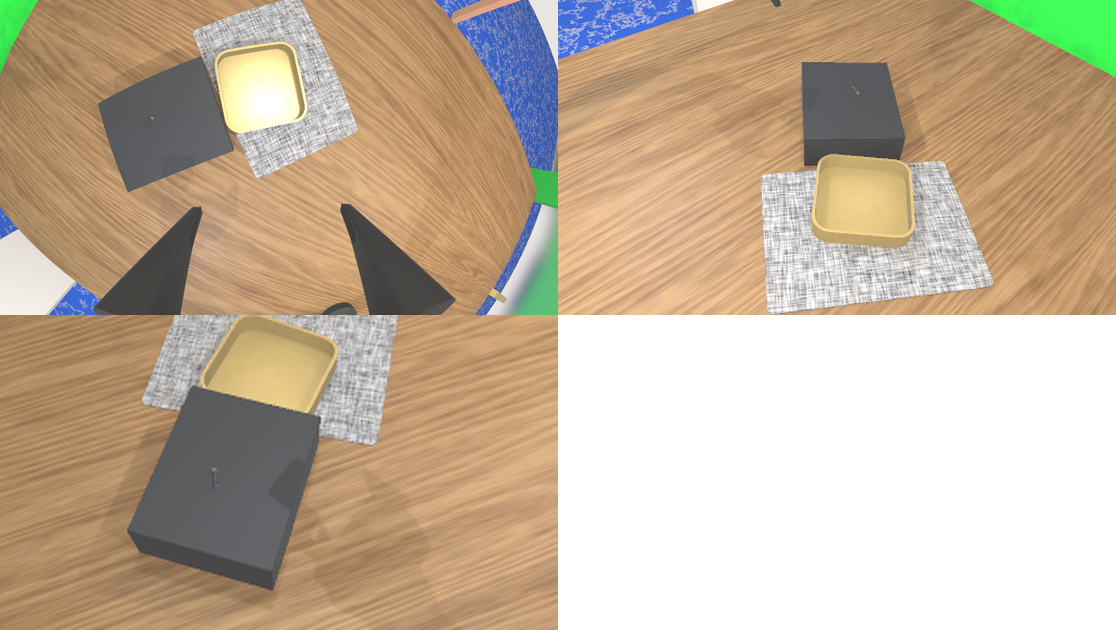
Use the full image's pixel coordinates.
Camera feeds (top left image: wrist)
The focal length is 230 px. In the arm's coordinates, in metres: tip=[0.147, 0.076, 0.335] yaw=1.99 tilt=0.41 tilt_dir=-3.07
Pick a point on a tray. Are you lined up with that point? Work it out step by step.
Tray: at (260, 86)
Spot straight below the gripper: (244, 153)
Error right in the picture: about 0.026 m
Error up in the picture: about 0.107 m
Picture right, in the arm's axes = (cos(yaw), sin(yaw)) = (cos(1.99), sin(1.99)) = (-0.407, 0.913)
Picture up, in the arm's axes = (-sin(yaw), cos(yaw)) = (-0.913, -0.407)
Move = error right * picture right + error up * picture up = 0.026 * (-0.407, 0.913) + 0.107 * (-0.913, -0.407) = (-0.108, -0.020) m
New position = tip + move = (0.147, 0.076) + (-0.108, -0.020) = (0.039, 0.056) m
Length of the move = sqrt((-0.108)^2 + (-0.020)^2) = 0.110 m
Lined up (within 0.02 m)? 0.110 >= 0.02, so no
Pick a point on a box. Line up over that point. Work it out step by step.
Box: at (172, 128)
Spot straight below the gripper: (244, 153)
Error right in the picture: about -0.102 m
Error up in the picture: about 0.043 m
Picture right, in the arm's axes = (cos(yaw), sin(yaw)) = (cos(1.99), sin(1.99)) = (-0.407, 0.913)
Picture up, in the arm's axes = (-sin(yaw), cos(yaw)) = (-0.913, -0.407)
Move = error right * picture right + error up * picture up = -0.102 * (-0.407, 0.913) + 0.043 * (-0.913, -0.407) = (0.002, -0.111) m
New position = tip + move = (0.147, 0.076) + (0.002, -0.111) = (0.149, -0.035) m
Length of the move = sqrt(0.002^2 + (-0.111)^2) = 0.111 m
Lined up to begin with (within 0.02 m)? 0.111 >= 0.02, so no
